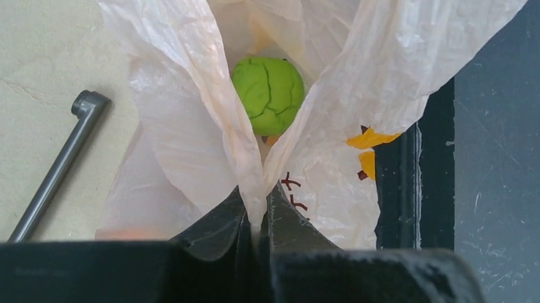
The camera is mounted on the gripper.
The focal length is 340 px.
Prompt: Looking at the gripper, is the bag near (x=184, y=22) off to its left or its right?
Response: Left

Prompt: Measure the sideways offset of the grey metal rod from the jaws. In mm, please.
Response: 146mm left

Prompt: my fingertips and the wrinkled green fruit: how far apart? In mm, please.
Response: 121mm

